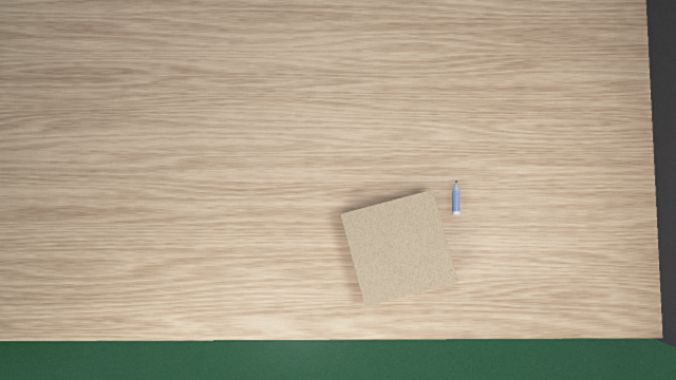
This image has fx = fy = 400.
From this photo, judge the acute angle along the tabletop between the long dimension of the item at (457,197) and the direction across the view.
88 deg
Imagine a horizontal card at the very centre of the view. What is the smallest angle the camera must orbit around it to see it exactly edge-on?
86 deg
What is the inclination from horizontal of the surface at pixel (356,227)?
0 deg
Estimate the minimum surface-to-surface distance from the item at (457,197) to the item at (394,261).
0.041 metres
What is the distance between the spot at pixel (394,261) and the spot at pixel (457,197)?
0.224 metres
